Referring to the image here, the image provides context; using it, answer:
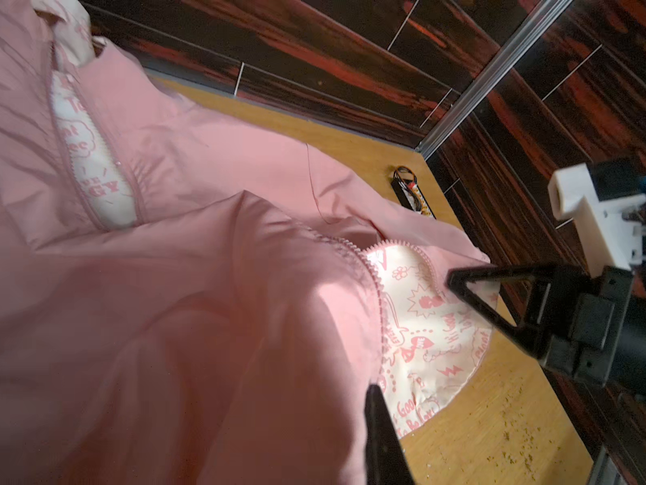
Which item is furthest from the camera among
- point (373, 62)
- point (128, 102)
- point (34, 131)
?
point (373, 62)

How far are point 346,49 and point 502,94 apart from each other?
386mm

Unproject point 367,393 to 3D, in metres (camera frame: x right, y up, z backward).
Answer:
(0.013, -0.041, -0.077)

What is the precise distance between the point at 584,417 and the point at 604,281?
568 mm

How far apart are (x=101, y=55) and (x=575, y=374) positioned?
0.431 metres

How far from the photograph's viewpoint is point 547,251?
51.0cm

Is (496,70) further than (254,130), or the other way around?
(496,70)

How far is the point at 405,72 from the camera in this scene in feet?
1.779

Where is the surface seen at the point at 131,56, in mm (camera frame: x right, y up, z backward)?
(-185, 170, -298)

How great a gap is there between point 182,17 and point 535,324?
50.9cm

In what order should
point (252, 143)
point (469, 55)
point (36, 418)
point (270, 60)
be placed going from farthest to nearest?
point (469, 55) → point (270, 60) → point (252, 143) → point (36, 418)

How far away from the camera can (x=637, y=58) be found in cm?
39.9

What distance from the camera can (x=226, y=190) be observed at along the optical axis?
33.9cm

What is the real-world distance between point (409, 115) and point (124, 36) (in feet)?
1.742

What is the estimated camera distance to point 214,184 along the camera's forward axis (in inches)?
13.06

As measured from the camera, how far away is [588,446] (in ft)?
1.437

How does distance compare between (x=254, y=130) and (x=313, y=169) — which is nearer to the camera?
(x=254, y=130)

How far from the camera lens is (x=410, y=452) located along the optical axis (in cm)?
29.0

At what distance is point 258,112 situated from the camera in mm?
473

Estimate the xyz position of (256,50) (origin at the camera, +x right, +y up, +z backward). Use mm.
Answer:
(-99, 276, -442)

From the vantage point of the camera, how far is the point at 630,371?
0.447 ft

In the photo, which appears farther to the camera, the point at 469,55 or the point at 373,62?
the point at 469,55

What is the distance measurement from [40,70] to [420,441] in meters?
0.481
